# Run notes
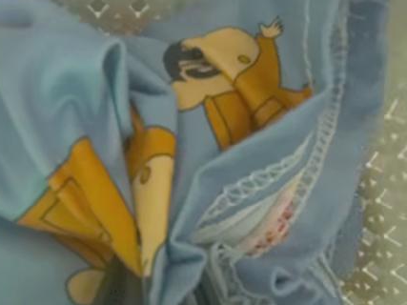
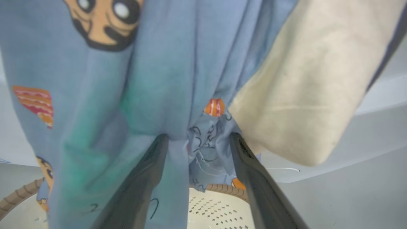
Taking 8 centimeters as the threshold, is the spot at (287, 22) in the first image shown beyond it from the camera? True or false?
True.
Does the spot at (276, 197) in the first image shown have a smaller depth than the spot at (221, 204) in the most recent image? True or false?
True.
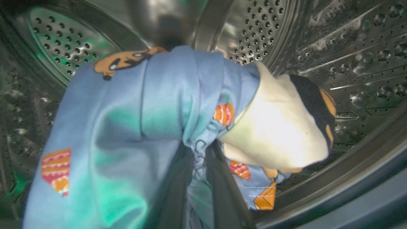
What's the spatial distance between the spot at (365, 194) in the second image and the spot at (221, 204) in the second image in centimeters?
48
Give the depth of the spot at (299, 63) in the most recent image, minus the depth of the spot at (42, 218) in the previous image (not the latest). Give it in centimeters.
13
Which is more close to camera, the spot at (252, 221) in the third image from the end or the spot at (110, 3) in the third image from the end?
spot at (252, 221) in the third image from the end
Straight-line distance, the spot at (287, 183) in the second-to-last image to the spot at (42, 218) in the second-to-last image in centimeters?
42
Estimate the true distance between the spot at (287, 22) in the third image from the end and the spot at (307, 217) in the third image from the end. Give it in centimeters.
5
